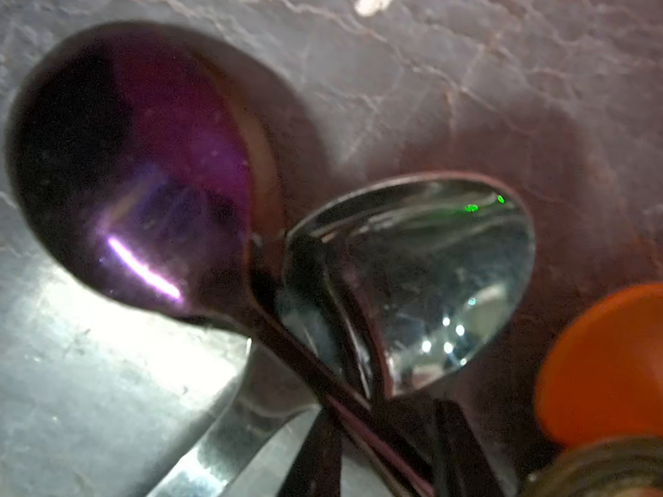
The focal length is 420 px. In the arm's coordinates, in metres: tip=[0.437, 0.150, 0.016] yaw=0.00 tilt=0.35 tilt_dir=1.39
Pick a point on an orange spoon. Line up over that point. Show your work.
Orange spoon: pixel (624, 361)
Spot straight below the gripper: (388, 431)
Offset right in the picture ≈ 0.051 m
Offset up in the picture ≈ 0.017 m
Picture right, in the arm's axes = (cos(yaw), sin(yaw)) = (cos(0.00), sin(0.00)) = (1.000, 0.000)
Picture up, in the arm's axes = (-sin(yaw), cos(yaw)) = (0.000, 1.000)
Move = offset right × picture right + offset up × picture up = 0.051 × (1.000, 0.000) + 0.017 × (0.000, 1.000) = (0.051, 0.017) m
Target = tip + move = (0.437, 0.150) + (0.051, 0.017) = (0.488, 0.167) m
Distance to move = √(0.051² + 0.017²) = 0.054 m
Lined up already (within 0.02 m)? 0.054 ≥ 0.02, so no
